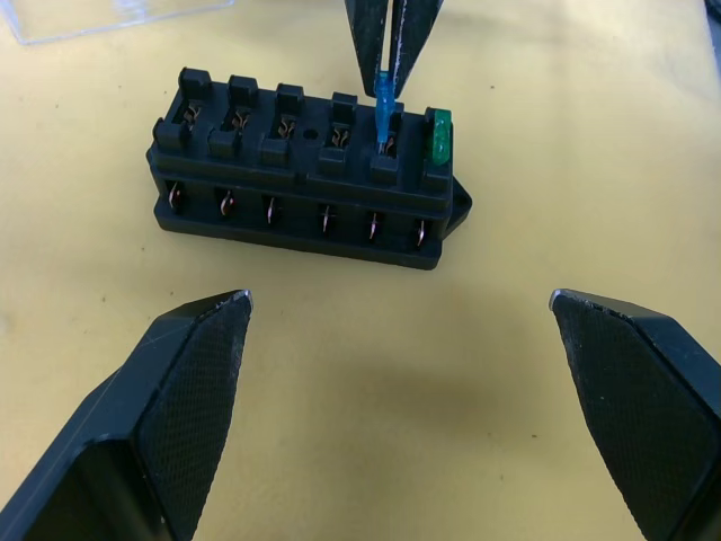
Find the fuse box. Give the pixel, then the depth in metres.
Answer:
[305,186], 0.128 metres

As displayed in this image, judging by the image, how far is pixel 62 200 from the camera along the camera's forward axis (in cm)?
14.6

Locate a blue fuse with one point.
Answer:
(385, 104)

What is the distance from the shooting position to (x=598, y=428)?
84 mm

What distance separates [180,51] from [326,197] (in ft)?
0.363

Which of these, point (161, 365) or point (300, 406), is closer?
point (161, 365)

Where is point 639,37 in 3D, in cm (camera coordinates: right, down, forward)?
(13.8, -11.4, 21.8)

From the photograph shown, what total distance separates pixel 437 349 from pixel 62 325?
0.350ft

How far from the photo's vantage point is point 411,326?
133mm

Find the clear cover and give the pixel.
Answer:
(114, 15)

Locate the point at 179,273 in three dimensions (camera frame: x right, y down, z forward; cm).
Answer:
(-5.6, 0.2, 13.7)

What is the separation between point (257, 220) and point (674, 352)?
111mm

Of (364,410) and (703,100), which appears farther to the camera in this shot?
(703,100)

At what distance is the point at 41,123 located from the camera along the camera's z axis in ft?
0.525

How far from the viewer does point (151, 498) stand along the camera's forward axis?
6.0 centimetres

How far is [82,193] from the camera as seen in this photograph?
148 mm

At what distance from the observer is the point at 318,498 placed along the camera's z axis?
0.109 m

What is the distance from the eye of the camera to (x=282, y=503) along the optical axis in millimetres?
108

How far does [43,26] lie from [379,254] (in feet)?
0.578

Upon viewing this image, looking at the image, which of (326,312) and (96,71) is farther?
(96,71)
